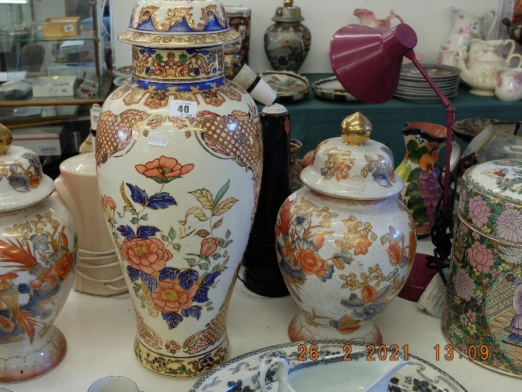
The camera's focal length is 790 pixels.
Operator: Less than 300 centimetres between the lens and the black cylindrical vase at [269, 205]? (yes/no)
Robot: yes
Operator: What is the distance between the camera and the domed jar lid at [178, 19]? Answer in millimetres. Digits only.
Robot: 1041
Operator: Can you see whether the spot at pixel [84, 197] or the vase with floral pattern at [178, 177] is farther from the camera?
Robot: spot at pixel [84, 197]
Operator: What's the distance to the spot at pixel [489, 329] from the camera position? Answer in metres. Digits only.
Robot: 1.133
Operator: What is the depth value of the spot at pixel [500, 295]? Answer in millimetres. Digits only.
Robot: 1105
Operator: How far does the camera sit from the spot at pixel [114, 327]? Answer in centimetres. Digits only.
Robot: 127.6
